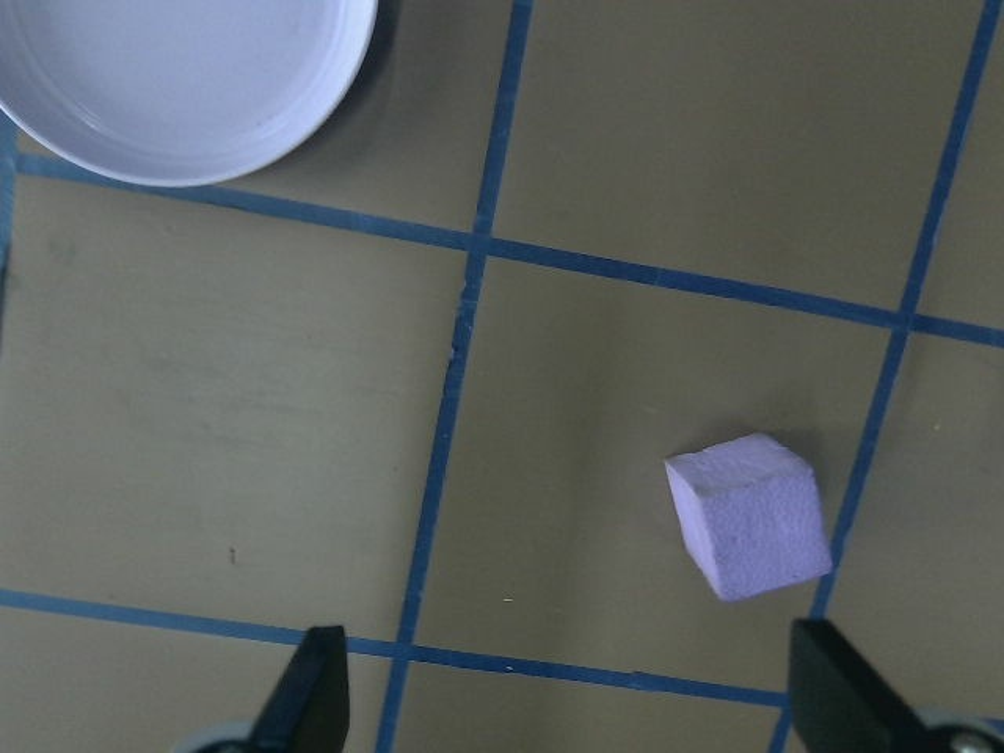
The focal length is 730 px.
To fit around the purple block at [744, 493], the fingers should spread 7cm.
